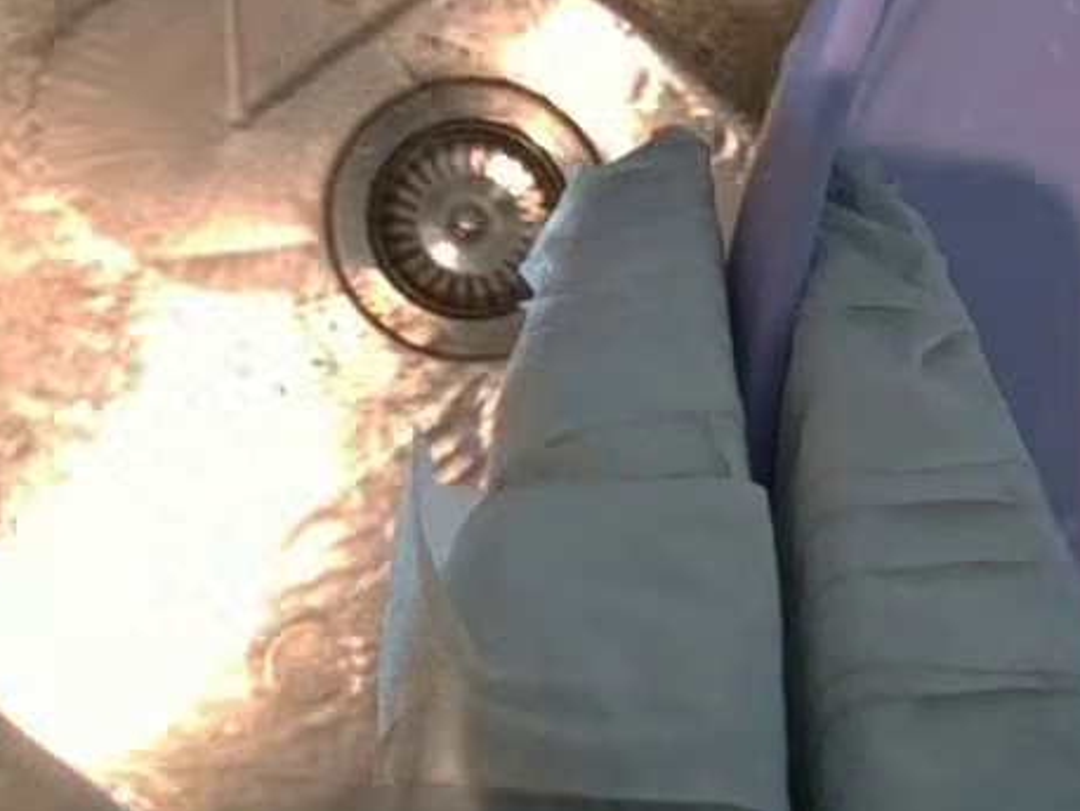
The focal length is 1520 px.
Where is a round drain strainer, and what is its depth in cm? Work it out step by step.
Pixel: (461, 156)
Endpoints: (389, 332), (499, 83)
Span in the image = sqrt((499 - 389)**2 + (332 - 83)**2) = 272 px
Actual span ~ 11.7 cm
Distance = focal length * actual span / span in the image = 1520 * 11.7 / 272 = 65.4 cm
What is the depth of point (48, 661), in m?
0.584
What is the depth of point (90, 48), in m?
0.626
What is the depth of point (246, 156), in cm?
63.1
